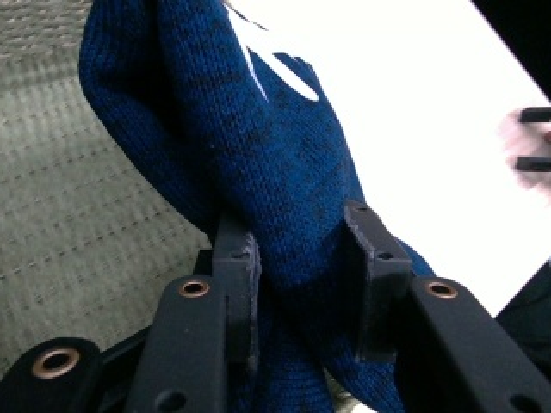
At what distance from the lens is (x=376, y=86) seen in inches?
19.53

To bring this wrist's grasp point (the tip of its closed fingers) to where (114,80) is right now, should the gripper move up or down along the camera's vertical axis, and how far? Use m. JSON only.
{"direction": "up", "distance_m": 0.038}

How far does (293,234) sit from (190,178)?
3.2cm

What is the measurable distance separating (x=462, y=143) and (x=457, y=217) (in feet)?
0.381

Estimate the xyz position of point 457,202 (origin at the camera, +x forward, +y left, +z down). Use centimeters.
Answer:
(47.9, -22.9, -0.5)

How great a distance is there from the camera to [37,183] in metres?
0.308

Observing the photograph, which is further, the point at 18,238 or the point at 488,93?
the point at 488,93

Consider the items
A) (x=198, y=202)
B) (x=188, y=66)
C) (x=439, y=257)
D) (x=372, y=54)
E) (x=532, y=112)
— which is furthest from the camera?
(x=532, y=112)

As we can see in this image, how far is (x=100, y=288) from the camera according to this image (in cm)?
29.9

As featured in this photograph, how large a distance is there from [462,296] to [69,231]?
0.313 metres

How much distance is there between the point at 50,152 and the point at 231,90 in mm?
303

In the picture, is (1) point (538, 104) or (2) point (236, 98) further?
(1) point (538, 104)

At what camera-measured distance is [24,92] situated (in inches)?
12.95

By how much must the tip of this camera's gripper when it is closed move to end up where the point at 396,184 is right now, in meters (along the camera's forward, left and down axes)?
(0.340, -0.139, -0.032)

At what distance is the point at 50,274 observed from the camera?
0.290m

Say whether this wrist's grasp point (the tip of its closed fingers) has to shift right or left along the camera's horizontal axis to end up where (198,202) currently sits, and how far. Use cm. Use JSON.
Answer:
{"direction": "left", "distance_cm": 2.7}

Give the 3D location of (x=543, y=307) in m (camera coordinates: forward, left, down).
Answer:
(0.574, -0.403, 0.152)

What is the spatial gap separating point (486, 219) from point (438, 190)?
0.078 metres

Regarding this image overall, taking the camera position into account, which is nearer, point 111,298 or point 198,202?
point 198,202

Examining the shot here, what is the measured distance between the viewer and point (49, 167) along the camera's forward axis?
0.315 meters

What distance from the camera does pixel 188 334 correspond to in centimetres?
5.8

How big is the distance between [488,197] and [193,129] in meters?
0.514

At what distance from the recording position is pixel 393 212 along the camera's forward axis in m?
0.437

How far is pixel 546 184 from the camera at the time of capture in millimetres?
553

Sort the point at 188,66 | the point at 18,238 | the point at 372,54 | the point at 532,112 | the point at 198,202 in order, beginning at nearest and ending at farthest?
the point at 188,66
the point at 198,202
the point at 18,238
the point at 372,54
the point at 532,112

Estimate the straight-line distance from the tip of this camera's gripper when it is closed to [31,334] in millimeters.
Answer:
264

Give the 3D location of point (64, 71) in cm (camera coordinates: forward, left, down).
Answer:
(34.8, 20.3, -13.0)
